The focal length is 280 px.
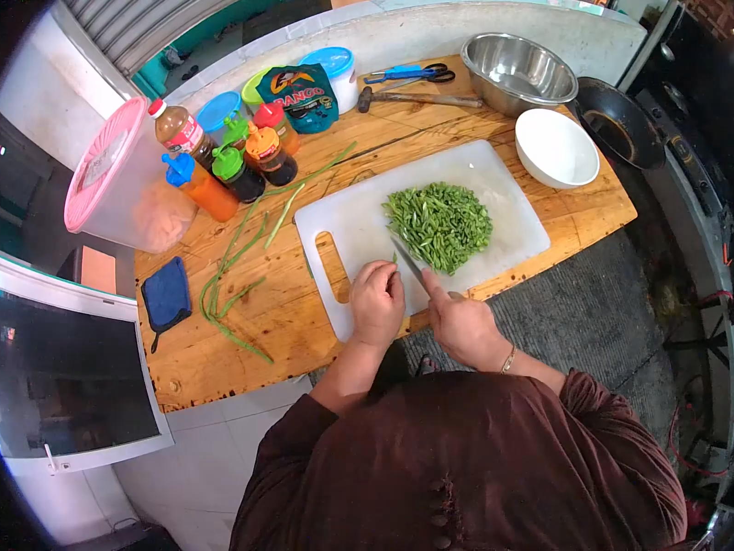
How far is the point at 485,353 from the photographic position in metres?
0.318

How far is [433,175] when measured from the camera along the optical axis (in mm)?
474

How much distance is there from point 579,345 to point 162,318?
5.403 feet

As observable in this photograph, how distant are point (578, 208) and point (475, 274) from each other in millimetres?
274

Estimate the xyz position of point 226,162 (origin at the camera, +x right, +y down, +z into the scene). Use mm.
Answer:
(-249, -193, 421)

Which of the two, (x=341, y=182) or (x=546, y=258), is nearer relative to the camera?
(x=546, y=258)

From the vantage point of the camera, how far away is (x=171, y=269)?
51.7cm

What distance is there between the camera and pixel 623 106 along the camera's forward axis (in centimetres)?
66.1

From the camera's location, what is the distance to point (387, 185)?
0.483 metres

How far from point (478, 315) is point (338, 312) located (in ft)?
0.707

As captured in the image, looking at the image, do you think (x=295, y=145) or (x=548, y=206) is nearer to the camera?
(x=548, y=206)

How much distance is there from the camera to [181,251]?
53.6 cm

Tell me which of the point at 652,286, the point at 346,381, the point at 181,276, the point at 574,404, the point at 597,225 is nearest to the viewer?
the point at 574,404

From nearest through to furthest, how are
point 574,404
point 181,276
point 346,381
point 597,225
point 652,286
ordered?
point 574,404 < point 346,381 < point 597,225 < point 181,276 < point 652,286

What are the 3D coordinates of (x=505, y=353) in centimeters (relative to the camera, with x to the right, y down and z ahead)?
(17.2, 10.0, 31.4)

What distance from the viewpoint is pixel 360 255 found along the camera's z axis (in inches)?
18.19

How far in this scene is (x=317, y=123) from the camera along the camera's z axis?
20.88 inches

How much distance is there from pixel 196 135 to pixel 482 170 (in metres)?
0.532

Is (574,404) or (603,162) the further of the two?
(603,162)

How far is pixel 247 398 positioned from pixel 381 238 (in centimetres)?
111.3

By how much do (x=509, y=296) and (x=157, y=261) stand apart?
4.402 feet

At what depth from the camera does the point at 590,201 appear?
425mm

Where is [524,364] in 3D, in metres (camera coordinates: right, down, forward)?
(0.196, 0.115, 0.304)
